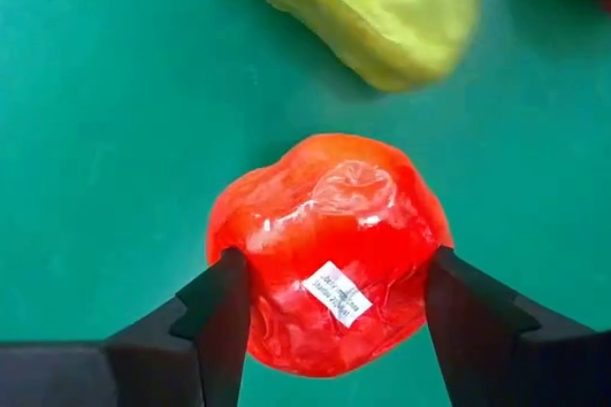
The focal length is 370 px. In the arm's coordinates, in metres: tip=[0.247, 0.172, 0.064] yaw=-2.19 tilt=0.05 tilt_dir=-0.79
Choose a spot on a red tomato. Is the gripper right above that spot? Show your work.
Red tomato: at (338, 206)
Going straight down, the gripper lands at: (336, 268)
Error right in the picture: about -0.001 m
Error up in the picture: about 0.022 m
Picture right, in the arm's axes = (cos(yaw), sin(yaw)) = (cos(-2.19), sin(-2.19)) = (-0.580, -0.814)
Picture up, in the arm's axes = (-sin(yaw), cos(yaw)) = (0.814, -0.580)
Move = error right * picture right + error up * picture up = -0.001 * (-0.580, -0.814) + 0.022 * (0.814, -0.580) = (0.018, -0.012) m
Goal = tip + move = (0.247, 0.172) + (0.018, -0.012) = (0.265, 0.160) m
Length of the move = sqrt(0.018^2 + (-0.012)^2) = 0.022 m
Lined up (within 0.02 m)? 0.022 >= 0.02, so no
